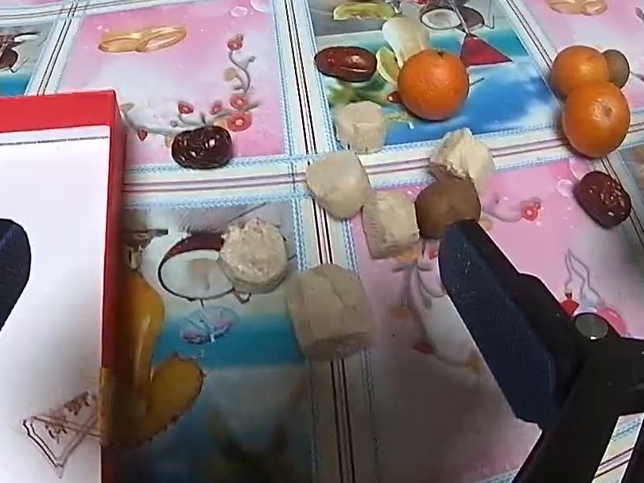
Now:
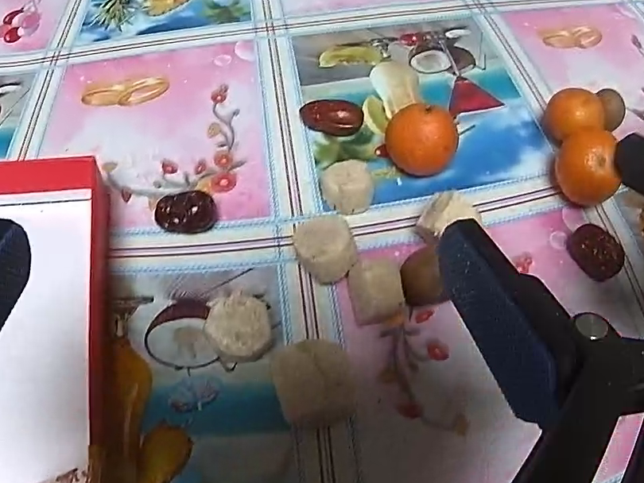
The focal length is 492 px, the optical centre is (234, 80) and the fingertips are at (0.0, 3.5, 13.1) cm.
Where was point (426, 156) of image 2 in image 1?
[438, 98]
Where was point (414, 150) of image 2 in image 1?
[426, 93]
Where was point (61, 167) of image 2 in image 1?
[80, 102]
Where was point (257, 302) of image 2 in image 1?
[273, 230]
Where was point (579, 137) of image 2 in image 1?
[585, 90]
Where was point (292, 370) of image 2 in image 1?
[308, 296]
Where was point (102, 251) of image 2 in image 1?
[119, 186]
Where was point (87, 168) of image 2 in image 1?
[106, 104]
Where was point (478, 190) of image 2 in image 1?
[487, 137]
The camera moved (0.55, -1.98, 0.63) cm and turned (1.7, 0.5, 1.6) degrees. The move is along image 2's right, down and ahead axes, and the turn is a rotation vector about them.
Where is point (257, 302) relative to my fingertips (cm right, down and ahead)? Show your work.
In image 1: (273, 230)
Lens distortion: too large to triangulate
Estimated depth ≈ 15.4 cm
Right of the camera ≈ 0.8 cm
Down from the camera ≈ 7.5 cm
From the fingertips = (right, down, depth) − fingertips = (0.8, 7.5, 15.4) − (0.0, 3.5, 13.1) = (0.8, 4.0, 2.3) cm
Is that point where the fingertips would close? no
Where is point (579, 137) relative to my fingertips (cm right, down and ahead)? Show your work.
In image 1: (585, 90)
Lens distortion: too large to triangulate
Estimated depth ≈ 17.0 cm
Right of the camera ≈ 14.6 cm
Down from the camera ≈ 2.4 cm
From the fingertips = (right, down, depth) − fingertips = (14.6, 2.4, 17.0) − (0.0, 3.5, 13.1) = (14.6, -1.1, 3.9) cm
Is that point where the fingertips would close? no
